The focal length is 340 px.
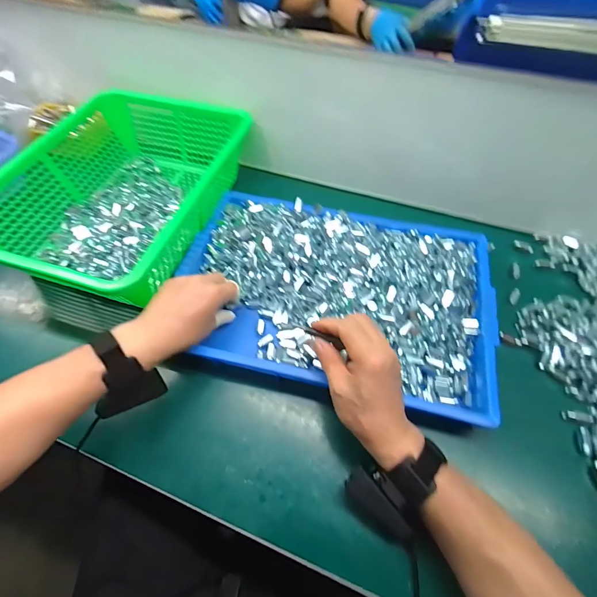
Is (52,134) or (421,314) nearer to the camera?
(421,314)

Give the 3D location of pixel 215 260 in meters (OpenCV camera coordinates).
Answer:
(-0.124, -0.057, 0.504)

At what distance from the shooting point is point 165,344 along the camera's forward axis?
0.362 meters

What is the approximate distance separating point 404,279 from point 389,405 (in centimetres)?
20.9

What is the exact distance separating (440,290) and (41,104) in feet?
2.772

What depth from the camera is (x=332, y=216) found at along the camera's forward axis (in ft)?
1.732

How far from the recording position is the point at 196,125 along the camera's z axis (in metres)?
0.612

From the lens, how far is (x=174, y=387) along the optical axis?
0.439 metres

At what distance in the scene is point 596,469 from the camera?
37.4 cm

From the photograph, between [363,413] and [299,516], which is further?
[299,516]

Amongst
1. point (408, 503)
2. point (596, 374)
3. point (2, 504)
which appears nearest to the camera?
point (408, 503)

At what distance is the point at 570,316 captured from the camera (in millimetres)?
480

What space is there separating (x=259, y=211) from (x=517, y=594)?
0.507 meters

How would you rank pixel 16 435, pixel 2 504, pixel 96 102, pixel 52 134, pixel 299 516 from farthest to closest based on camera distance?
pixel 2 504 > pixel 96 102 > pixel 52 134 > pixel 299 516 > pixel 16 435

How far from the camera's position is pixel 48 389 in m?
0.296

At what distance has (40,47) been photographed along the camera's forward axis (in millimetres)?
757

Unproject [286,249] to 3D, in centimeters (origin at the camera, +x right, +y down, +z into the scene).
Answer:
(-1.8, -7.3, 50.2)

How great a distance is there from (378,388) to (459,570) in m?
0.172

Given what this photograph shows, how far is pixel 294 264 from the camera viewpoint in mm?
503

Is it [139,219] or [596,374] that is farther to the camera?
[139,219]

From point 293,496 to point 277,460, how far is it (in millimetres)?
39

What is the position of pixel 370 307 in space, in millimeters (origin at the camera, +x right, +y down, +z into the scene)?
(98, 13, 460)

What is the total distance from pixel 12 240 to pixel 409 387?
0.612m
